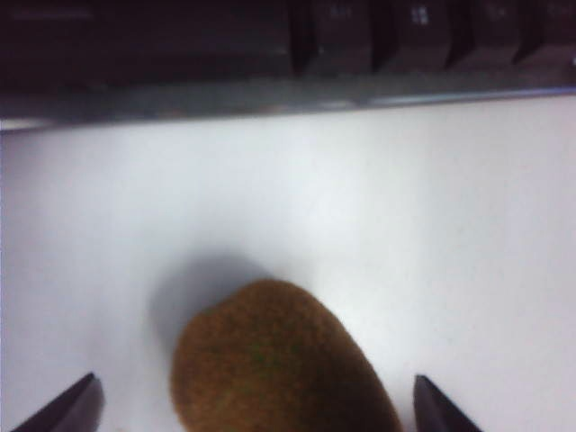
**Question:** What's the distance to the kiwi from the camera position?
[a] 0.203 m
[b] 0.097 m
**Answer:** [b] 0.097 m

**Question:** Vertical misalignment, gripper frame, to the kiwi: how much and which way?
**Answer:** up: 0.002 m

